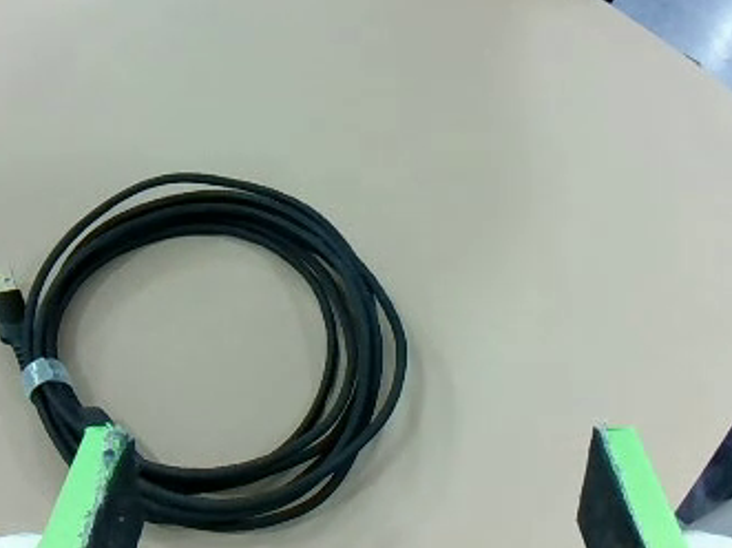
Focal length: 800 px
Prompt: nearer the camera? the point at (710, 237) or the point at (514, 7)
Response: The point at (710, 237).

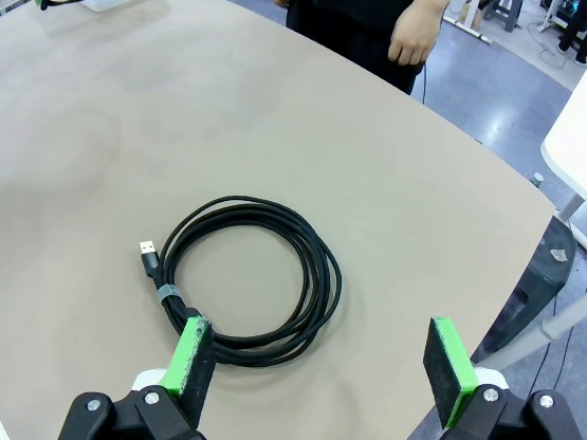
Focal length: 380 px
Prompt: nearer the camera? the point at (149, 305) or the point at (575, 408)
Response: The point at (149, 305).

